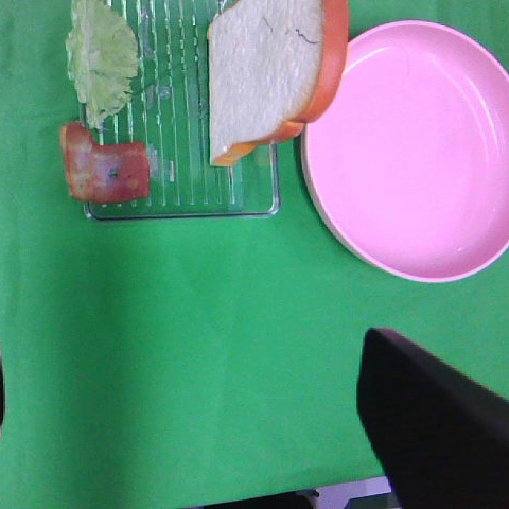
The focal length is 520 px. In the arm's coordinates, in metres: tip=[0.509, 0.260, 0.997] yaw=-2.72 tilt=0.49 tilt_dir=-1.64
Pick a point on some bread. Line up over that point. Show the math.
Bread: pixel (277, 50)
Where the gripper would land: (82, 295)
Gap right in the image ≈ 0.106 m
Gap up in the image ≈ 0.155 m
Image right, in the arm's axes = (cos(yaw), sin(yaw)) = (cos(-2.72), sin(-2.72)) = (-0.912, -0.409)
Image up, in the arm's axes = (-sin(yaw), cos(yaw)) = (0.409, -0.912)
Move = gap right · image right + gap up · image up = 0.106 · (-0.912, -0.409) + 0.155 · (0.409, -0.912) = (-0.033, -0.185) m
Goal = tip + move = (0.509, 0.260) + (-0.033, -0.185) = (0.476, 0.075) m
Distance to move = √((-0.033)² + (-0.185)²) = 0.188 m
Lined up to begin with (within 0.02 m)? 0.188 ≥ 0.02, so no
